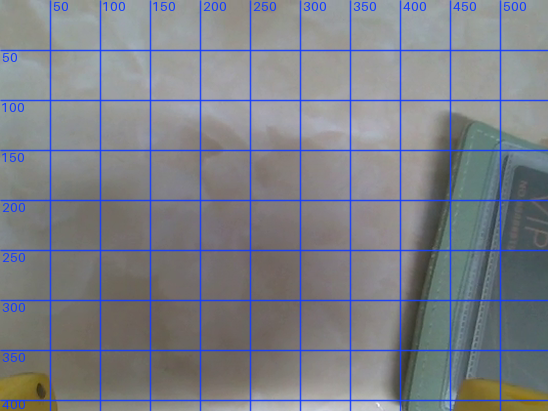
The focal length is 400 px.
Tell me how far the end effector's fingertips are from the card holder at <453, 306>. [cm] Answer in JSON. {"estimate_cm": 8.1}
